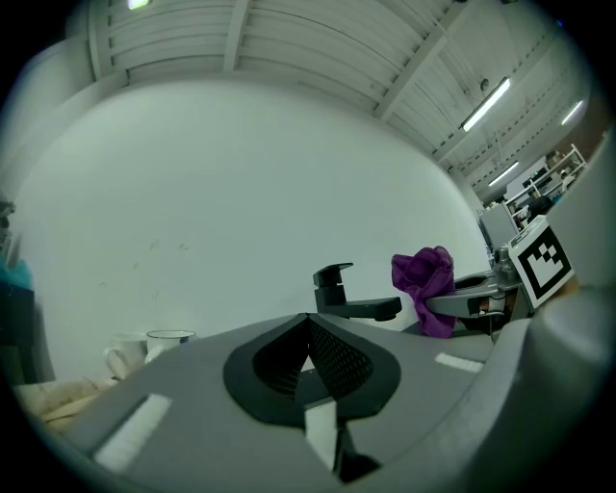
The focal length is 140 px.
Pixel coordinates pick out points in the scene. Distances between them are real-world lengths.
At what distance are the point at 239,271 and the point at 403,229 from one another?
0.589m

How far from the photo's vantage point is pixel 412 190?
75.0 centimetres

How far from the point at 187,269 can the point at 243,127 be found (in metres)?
0.556

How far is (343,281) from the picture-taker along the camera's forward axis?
0.331 m

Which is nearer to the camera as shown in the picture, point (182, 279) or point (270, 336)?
point (270, 336)

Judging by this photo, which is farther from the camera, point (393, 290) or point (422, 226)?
point (422, 226)

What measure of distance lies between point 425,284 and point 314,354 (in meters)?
0.161

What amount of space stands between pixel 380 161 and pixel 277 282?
2.894 ft

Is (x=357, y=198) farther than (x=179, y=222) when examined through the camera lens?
Yes

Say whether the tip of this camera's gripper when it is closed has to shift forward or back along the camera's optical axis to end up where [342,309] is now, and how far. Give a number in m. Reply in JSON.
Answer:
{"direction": "forward", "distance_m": 0.077}

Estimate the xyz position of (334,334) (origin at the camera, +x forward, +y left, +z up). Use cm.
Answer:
(7.4, -1.5, -5.1)

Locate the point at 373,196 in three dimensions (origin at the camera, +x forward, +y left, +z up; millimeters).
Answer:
(533, -261, 188)

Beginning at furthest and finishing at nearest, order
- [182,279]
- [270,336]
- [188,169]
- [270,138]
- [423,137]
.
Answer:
[423,137]
[270,138]
[188,169]
[182,279]
[270,336]

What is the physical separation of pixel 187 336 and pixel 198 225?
0.214 meters

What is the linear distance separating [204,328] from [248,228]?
0.214 meters

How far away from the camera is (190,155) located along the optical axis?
1.057 ft

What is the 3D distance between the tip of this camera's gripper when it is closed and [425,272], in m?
0.152

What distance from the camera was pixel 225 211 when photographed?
29.9cm

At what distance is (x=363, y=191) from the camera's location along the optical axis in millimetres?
520

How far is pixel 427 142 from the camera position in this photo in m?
2.054

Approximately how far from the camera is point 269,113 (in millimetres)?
572

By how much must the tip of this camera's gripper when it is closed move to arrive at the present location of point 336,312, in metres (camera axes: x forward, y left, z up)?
(0.088, -0.033, -0.046)

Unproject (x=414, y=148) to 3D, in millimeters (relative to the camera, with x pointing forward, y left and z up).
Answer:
(1531, -1471, 1326)

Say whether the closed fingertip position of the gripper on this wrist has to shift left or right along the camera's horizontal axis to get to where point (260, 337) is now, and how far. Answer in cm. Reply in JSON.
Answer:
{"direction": "left", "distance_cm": 3.4}

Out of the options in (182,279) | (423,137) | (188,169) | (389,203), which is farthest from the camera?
(423,137)

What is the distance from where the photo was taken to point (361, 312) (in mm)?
151

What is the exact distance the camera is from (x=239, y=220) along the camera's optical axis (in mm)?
302
